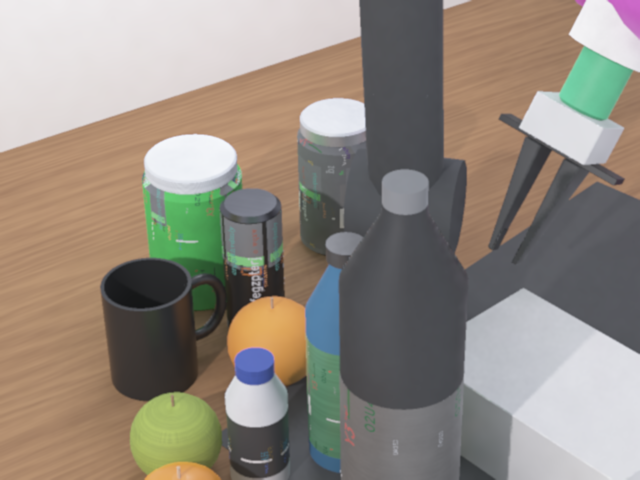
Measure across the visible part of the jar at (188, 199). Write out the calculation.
True size ~ 11.7 cm
Opposite edges: (177, 262), (200, 135)
Size in pixels = sqrt((200 - 177)**2 + (262 - 135)**2) = 129 px
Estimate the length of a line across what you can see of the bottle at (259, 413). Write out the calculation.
True size ~ 4.7 cm
Opposite edges: (226, 415), (287, 412)
Size in pixels = sqrt((287 - 226)**2 + (415 - 412)**2) = 61 px
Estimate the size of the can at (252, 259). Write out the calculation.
True size ~ 9.8 cm
Opposite edges: (249, 188), (254, 300)
Size in pixels = sqrt((254 - 249)**2 + (300 - 188)**2) = 112 px
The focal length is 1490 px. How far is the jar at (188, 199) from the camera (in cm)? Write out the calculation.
Distance from the camera = focal length * true size / size in pixels = 1490 * 11.7 / 129 = 135.1 cm
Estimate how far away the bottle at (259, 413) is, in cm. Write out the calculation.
Distance from the camera = focal length * true size / size in pixels = 1490 * 4.7 / 61 = 114.8 cm
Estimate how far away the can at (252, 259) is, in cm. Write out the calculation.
Distance from the camera = focal length * true size / size in pixels = 1490 * 9.8 / 112 = 130.4 cm
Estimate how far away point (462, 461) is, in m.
1.198
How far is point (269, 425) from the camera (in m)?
1.136
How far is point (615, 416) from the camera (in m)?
1.127
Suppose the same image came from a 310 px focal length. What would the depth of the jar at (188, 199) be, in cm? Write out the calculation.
Distance from the camera = focal length * true size / size in pixels = 310 * 11.7 / 129 = 28.1 cm
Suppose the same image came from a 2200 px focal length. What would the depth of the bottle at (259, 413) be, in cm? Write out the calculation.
Distance from the camera = focal length * true size / size in pixels = 2200 * 4.7 / 61 = 169.5 cm
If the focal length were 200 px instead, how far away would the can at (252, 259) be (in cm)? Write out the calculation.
Distance from the camera = focal length * true size / size in pixels = 200 * 9.8 / 112 = 17.5 cm
